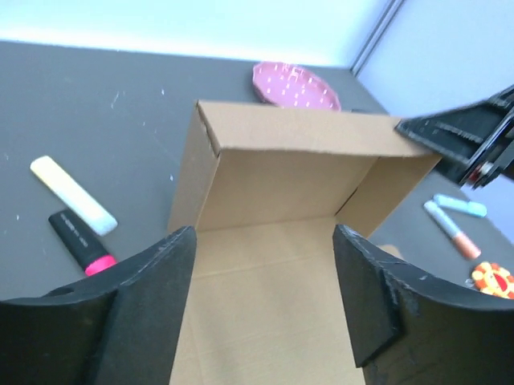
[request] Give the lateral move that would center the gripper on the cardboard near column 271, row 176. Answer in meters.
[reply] Right: 0.009 meters
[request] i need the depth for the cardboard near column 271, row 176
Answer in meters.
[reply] About 0.338 meters
